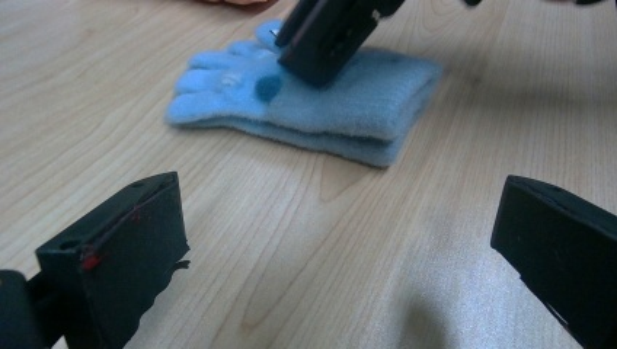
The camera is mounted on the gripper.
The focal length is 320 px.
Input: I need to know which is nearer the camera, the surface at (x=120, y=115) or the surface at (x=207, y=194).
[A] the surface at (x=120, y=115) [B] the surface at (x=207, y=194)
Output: [B] the surface at (x=207, y=194)
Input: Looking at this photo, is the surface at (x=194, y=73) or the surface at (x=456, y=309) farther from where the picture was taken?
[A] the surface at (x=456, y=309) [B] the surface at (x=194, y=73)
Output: [B] the surface at (x=194, y=73)
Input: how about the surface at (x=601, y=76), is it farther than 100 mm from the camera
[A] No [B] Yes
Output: [B] Yes
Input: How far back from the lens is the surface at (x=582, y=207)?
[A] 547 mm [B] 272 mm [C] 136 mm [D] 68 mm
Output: [D] 68 mm
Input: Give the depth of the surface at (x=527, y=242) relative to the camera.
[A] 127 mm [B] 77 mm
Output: [B] 77 mm
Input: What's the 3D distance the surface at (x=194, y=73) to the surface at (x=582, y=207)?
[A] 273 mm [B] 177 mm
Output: [B] 177 mm
